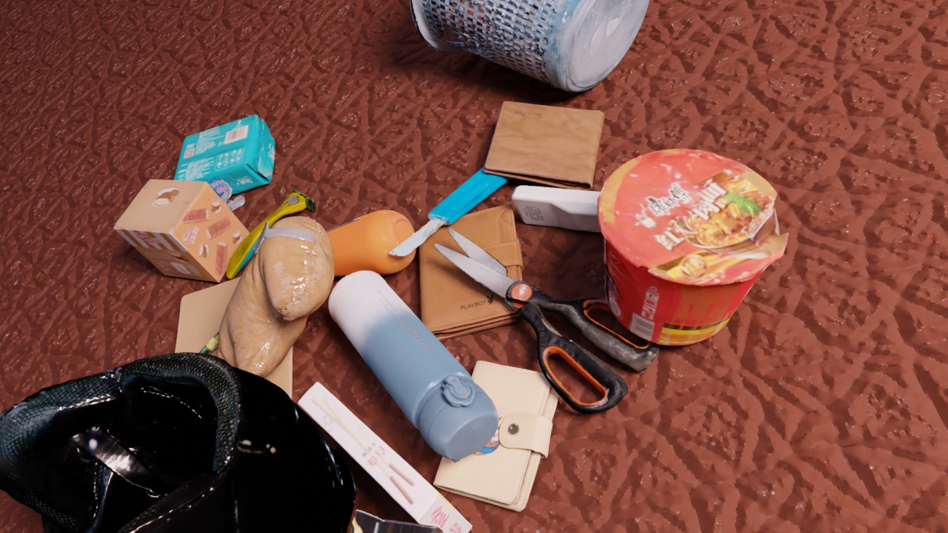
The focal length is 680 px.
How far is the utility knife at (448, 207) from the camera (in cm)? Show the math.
Opposite edges: (390, 255), (494, 175)
True size parallel to the image plane ≈ 13.6 cm
Size in the image = √((494 − 390)² + (255 − 175)²) = 131 px
Depth = focal length × true size / size in the image = 680 × 13.6 / 131 = 70.6 cm
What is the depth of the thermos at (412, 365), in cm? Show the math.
Opposite edges: (343, 277), (480, 450)
True size parallel to the image plane ≈ 19.4 cm
Size in the image = √((480 − 343)² + (450 − 277)²) = 221 px
Depth = focal length × true size / size in the image = 680 × 19.4 / 221 = 59.7 cm
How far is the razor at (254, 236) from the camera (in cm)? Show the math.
Opposite edges: (225, 274), (314, 200)
True size parallel to the image plane ≈ 13.5 cm
Size in the image = √((314 − 225)² + (274 − 200)²) = 116 px
Depth = focal length × true size / size in the image = 680 × 13.5 / 116 = 79.1 cm
